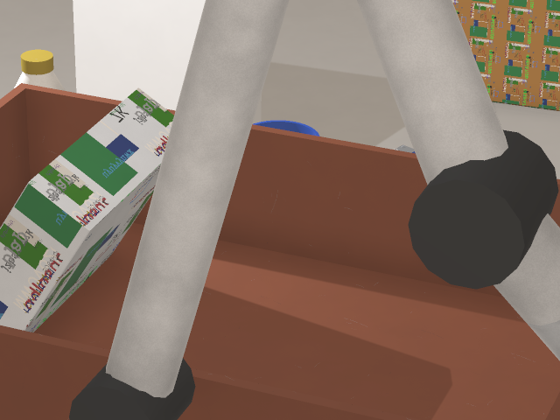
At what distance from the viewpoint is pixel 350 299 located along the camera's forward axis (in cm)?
168.2

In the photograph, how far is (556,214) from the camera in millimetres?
1635

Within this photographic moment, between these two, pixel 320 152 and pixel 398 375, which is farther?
pixel 320 152

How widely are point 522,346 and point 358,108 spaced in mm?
2082

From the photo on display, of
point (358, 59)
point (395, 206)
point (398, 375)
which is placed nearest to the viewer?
point (398, 375)

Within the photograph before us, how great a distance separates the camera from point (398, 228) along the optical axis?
66.90 inches

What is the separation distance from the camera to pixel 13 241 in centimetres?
152.9

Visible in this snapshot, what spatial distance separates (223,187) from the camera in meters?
1.181

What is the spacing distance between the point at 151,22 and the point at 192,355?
1.575 meters

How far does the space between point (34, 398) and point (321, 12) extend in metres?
2.765

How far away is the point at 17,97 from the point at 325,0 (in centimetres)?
244.7

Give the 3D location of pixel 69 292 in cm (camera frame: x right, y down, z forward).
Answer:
(-17.9, 7.0, 166.0)

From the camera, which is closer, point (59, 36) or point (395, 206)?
point (395, 206)

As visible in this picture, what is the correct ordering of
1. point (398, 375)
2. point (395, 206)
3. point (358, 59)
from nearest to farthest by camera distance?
1. point (398, 375)
2. point (395, 206)
3. point (358, 59)

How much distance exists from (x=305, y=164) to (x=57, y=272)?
28.2cm

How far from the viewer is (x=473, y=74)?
1004 millimetres

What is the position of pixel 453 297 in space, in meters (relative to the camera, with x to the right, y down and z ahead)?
(0.150, 0.075, 1.688)

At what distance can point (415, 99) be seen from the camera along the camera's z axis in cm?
100.1

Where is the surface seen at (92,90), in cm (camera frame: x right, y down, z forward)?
(-30.7, -19.6, 320.1)

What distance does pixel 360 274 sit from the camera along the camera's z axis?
1.722m

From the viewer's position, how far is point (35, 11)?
409.7 centimetres

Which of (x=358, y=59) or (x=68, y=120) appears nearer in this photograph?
(x=68, y=120)

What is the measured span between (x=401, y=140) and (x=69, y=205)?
6.850 feet
